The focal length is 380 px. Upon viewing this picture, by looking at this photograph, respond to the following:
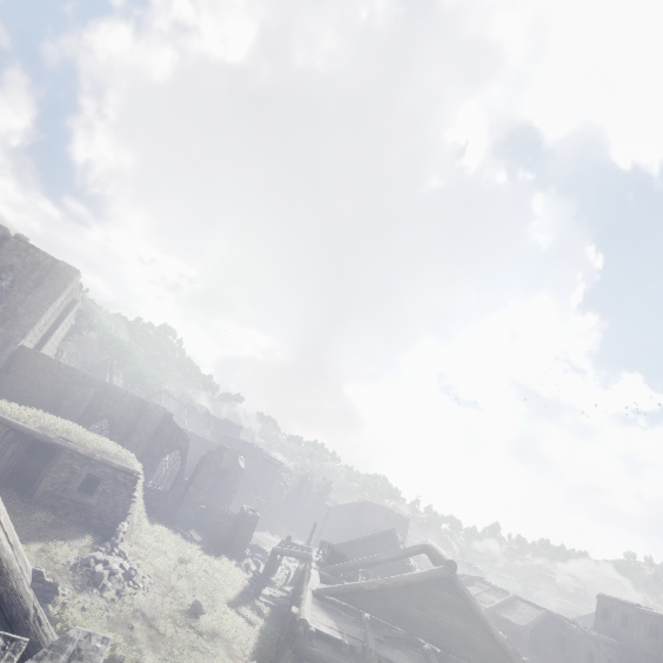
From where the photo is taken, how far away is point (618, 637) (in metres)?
30.8

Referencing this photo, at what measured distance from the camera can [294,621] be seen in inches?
508

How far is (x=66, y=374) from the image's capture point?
2464cm

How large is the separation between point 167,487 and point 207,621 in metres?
26.5

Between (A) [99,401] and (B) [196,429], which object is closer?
(A) [99,401]

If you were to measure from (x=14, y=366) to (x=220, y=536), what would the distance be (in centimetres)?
1800

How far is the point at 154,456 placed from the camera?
26.3m

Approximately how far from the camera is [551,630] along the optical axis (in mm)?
26535

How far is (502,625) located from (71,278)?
1536 inches

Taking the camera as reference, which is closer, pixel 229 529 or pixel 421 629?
pixel 421 629

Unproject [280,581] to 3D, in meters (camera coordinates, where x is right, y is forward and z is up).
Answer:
(-3.77, 27.13, -18.29)

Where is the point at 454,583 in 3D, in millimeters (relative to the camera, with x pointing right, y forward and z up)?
(4438, 13647, -9198)

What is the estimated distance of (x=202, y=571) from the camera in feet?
65.6

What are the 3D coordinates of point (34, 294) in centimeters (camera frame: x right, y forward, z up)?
(-1953, 2434, 236)

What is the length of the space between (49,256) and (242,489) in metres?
35.7

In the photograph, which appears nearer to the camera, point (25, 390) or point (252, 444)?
point (25, 390)

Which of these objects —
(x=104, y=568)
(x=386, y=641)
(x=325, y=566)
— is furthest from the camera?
(x=325, y=566)

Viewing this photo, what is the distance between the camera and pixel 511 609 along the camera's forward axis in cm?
2789

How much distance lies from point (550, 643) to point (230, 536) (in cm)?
2367

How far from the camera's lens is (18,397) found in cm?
2310

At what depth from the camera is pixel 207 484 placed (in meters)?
27.4

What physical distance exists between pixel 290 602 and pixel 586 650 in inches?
805

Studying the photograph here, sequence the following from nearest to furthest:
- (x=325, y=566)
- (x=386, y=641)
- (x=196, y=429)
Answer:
(x=386, y=641)
(x=325, y=566)
(x=196, y=429)
